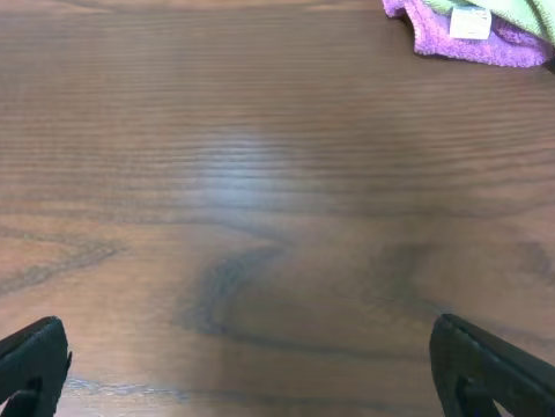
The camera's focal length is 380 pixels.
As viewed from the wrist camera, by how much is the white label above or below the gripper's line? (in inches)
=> Up: 3.2 in.
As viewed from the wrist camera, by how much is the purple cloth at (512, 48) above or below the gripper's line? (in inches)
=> Up: 2.6 in.
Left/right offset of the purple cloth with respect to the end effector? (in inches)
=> Right: 6.7 in.
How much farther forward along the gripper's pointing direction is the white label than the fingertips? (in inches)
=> About 7.1 in.
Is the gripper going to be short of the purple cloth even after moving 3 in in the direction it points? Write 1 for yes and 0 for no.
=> 1
